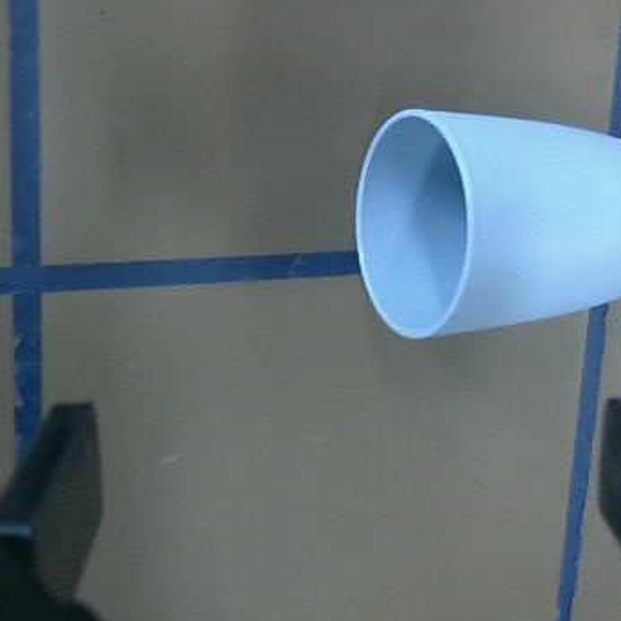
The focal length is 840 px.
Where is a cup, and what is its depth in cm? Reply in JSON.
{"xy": [517, 225], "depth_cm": 25.6}
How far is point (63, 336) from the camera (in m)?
0.301
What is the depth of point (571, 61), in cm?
33.8
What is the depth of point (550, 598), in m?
0.389
